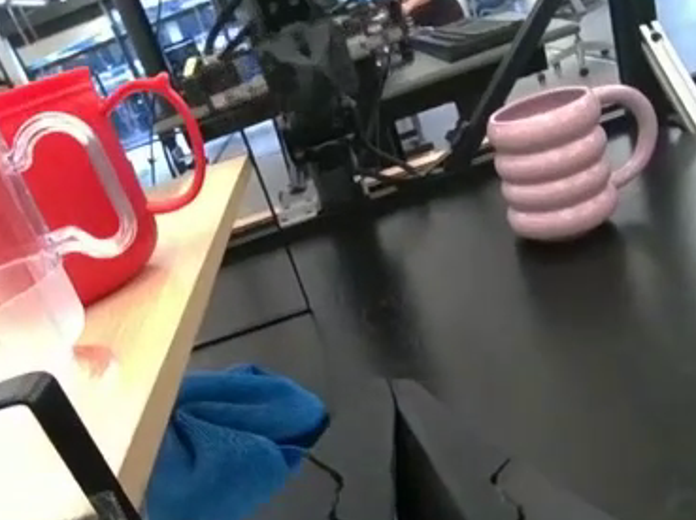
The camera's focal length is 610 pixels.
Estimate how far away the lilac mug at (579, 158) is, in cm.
49.9
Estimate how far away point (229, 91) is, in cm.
52.1
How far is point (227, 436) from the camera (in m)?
0.344
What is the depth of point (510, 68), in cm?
68.1
